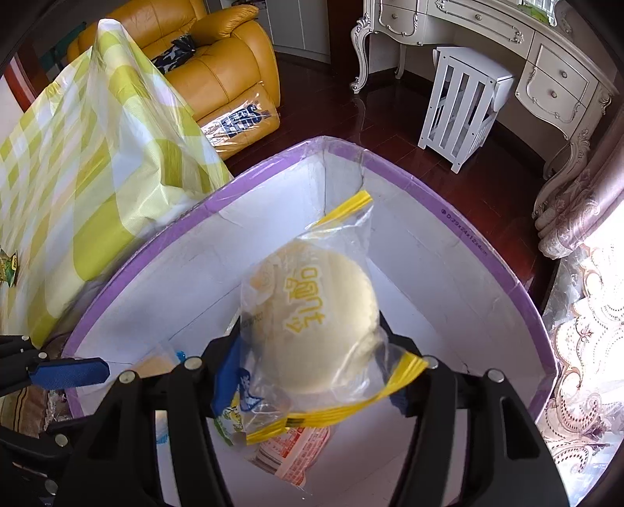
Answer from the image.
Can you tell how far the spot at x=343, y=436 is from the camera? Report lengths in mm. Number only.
173

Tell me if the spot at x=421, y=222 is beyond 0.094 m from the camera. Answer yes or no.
yes

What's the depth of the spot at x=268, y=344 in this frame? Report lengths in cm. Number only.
8.6

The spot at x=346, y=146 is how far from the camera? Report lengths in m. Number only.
0.154

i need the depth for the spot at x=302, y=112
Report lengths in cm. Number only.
110.0

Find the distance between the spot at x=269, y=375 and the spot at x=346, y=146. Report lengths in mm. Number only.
147

